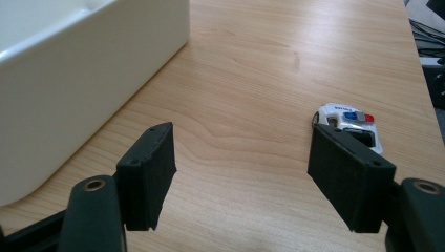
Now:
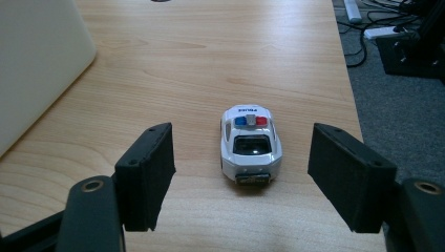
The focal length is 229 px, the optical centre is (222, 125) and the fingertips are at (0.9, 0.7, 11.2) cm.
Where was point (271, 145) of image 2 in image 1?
[375, 141]
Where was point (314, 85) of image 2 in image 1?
[395, 98]
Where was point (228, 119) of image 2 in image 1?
[330, 113]
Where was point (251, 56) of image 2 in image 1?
[333, 62]
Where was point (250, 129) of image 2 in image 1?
[358, 125]
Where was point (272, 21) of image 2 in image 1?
[352, 33]
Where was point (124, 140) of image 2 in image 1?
[223, 116]
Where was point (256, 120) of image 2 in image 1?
[365, 117]
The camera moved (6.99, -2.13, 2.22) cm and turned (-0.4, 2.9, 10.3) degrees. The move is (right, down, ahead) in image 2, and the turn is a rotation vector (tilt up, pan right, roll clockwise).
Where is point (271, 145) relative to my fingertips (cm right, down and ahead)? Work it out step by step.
In image 1: (375, 141)
Lens distortion: small
Corrected for the turn = (375, 141) rotated by (0.4, -2.9, -10.3) degrees = (359, 113)
Disparity in x = 359 − 271 = 88 px
Pixels from centre = 359 − 222 = 137 px
Depth = (focal length × move right − pixels from centre × move ahead) / disparity = (229 × 6.99 − 137 × 2.22) / 88 = (1600.71 − 304.14) / 88 = 1296.57 / 88 = 14.7 cm
Right of the camera = (x − centre x) × depth / focal length = (271 − 222) × 14.7 / 229 = 3.1 cm
Down from the camera = (y − centre y) × depth / focal length = (145 − 125) × 14.7 / 229 = 1.3 cm
From the fingertips = (right, down, depth) − fingertips = (3.1, 1.3, 14.7) − (0.9, 0.7, 11.2) = (2.2, 0.6, 3.5) cm
Is that point where the fingertips would close? no
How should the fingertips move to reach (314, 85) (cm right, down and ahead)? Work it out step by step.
In image 1: (395, 98)
Lens distortion: small
Corrected for the turn = (395, 98) rotated by (0.4, -2.9, -10.3) degrees = (370, 69)
Disparity in x = 370 − 314 = 56 px
Pixels from centre = 370 − 222 = 148 px
Depth = (focal length × move right − pixels from centre × move ahead) / disparity = (229 × 6.99 − 148 × 2.22) / 56 = (1600.71 − 328.56) / 56 = 1272.15 / 56 = 22.7 cm
Right of the camera = (x − centre x) × depth / focal length = (314 − 222) × 22.7 / 229 = 9.1 cm
Down from the camera = (y − centre y) × depth / focal length = (85 − 125) × 22.7 / 229 = -4.0 cm
From the fingertips = (right, down, depth) − fingertips = (9.1, -4.0, 22.7) − (0.9, 0.7, 11.2) = (8.2, -4.7, 11.5) cm
Is that point where the fingertips would close? no
